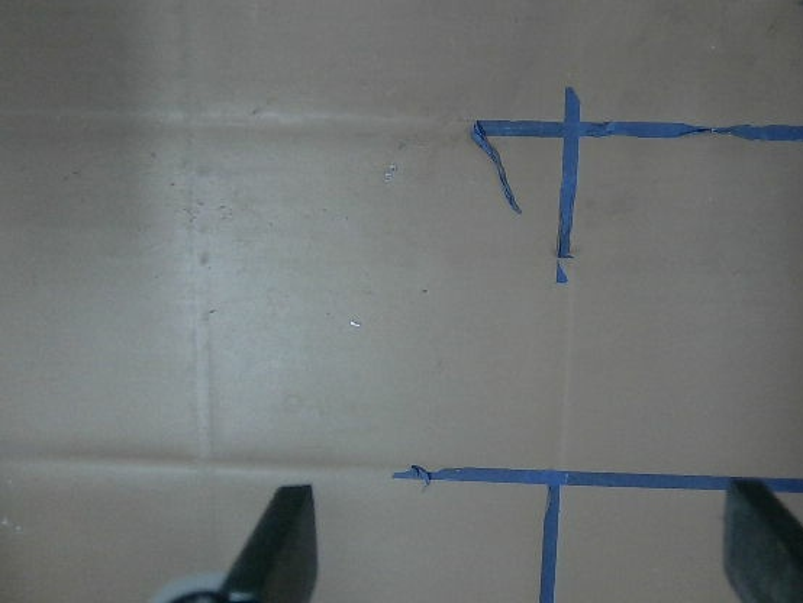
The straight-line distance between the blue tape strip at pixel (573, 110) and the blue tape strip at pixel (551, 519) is 28.6 centimeters.
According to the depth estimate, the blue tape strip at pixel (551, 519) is 47.8 centimeters from the camera.
